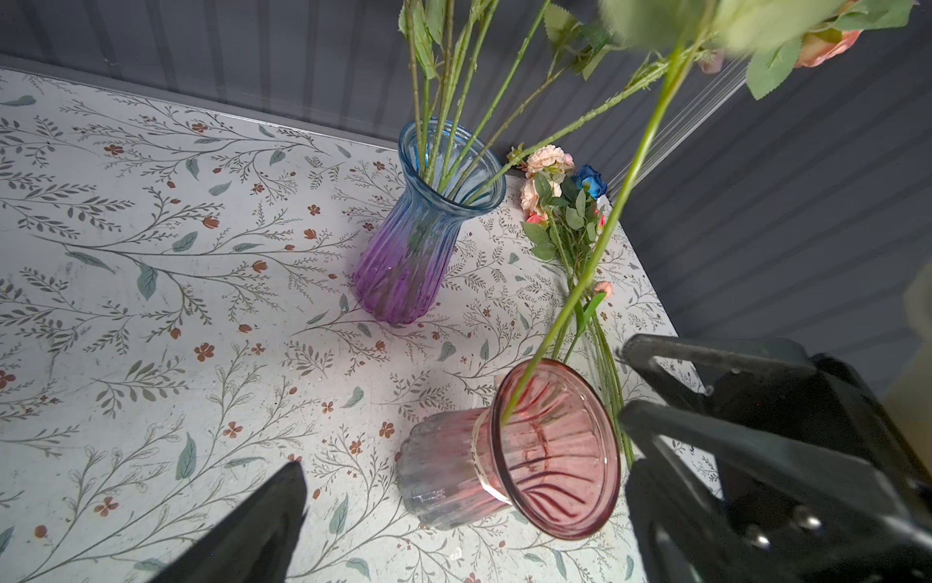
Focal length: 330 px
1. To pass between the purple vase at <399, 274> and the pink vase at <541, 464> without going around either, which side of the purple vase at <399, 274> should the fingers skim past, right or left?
right
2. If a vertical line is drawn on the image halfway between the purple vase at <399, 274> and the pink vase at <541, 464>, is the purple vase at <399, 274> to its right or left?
left
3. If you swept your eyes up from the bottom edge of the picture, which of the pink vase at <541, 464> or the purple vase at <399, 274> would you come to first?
the pink vase
